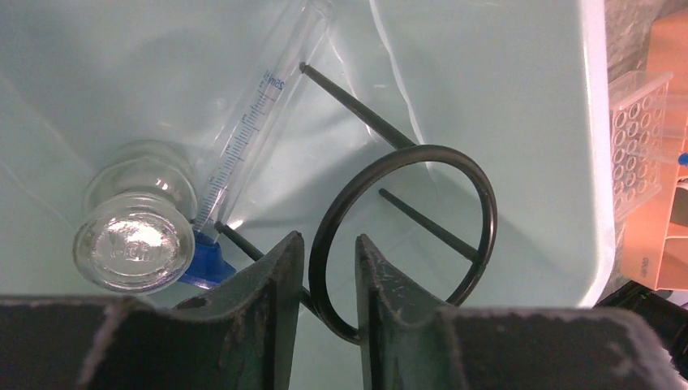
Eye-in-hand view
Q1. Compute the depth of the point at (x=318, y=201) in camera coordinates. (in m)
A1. about 0.248 meters

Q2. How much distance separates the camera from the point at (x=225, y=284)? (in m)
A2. about 0.089 meters

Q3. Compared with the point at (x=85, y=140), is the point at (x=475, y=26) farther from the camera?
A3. nope

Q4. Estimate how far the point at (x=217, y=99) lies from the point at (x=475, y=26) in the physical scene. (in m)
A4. about 0.139 meters

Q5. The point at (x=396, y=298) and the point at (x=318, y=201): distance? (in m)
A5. about 0.172 meters

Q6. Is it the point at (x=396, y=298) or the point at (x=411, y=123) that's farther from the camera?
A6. the point at (x=411, y=123)

